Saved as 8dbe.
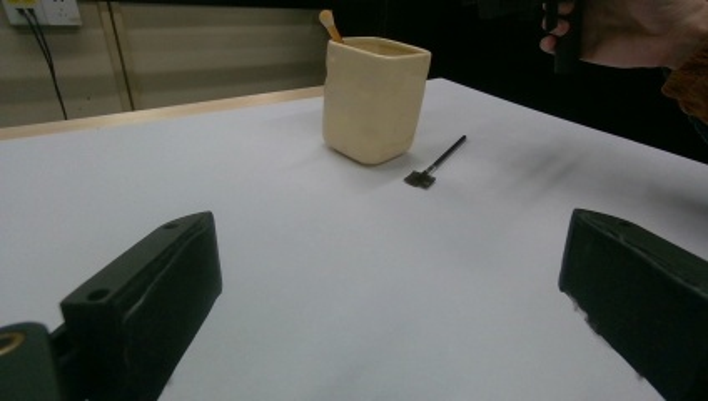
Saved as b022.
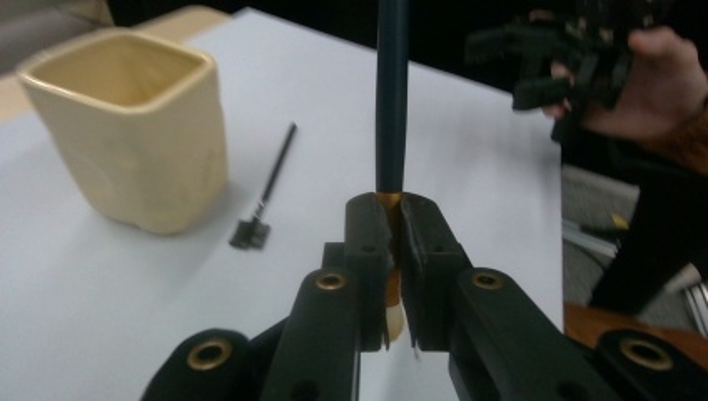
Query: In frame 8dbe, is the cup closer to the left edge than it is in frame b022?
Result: no
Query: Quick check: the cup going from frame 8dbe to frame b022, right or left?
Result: left
